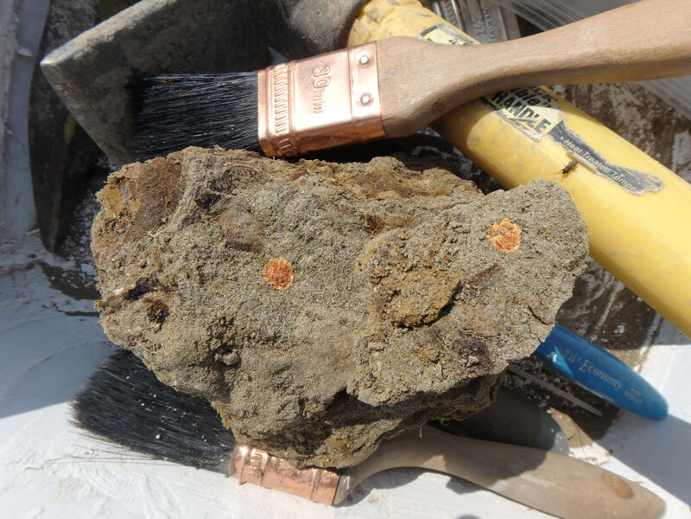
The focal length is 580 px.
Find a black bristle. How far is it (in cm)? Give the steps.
Position in the image: (151, 416)
Opposite edges: (87, 385), (231, 452)
Span in pixels = sqrt((231 - 87)^2 + (452 - 385)^2) = 159 px
Physical span ≈ 6.3 cm
Distance = focal length * physical span / span in pixels = 580 * 6.3 / 159 = 23.0 cm
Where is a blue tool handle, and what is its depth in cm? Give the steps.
Position in the image: (600, 373)
Opposite edges: (545, 340), (666, 413)
Span in pixels = sqrt((666 - 545)^2 + (413 - 340)^2) = 141 px
Physical span ≈ 6.1 cm
Distance = focal length * physical span / span in pixels = 580 * 6.1 / 141 = 25.1 cm
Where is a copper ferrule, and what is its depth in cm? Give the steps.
Position in the image: (320, 102)
Opposite edges: (259, 126), (378, 80)
Span in pixels = sqrt((378 - 259)^2 + (126 - 80)^2) = 128 px
Physical span ≈ 4.3 cm
Distance = focal length * physical span / span in pixels = 580 * 4.3 / 128 = 19.5 cm
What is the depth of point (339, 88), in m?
0.197
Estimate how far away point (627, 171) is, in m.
0.191
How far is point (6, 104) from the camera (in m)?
0.241
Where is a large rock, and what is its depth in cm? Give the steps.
Position in the image: (330, 290)
Opposite edges: (102, 279), (561, 300)
Span in pixels = sqrt((561 - 102)^2 + (300 - 279)^2) = 459 px
Physical span ≈ 13.1 cm
Distance = focal length * physical span / span in pixels = 580 * 13.1 / 459 = 16.6 cm
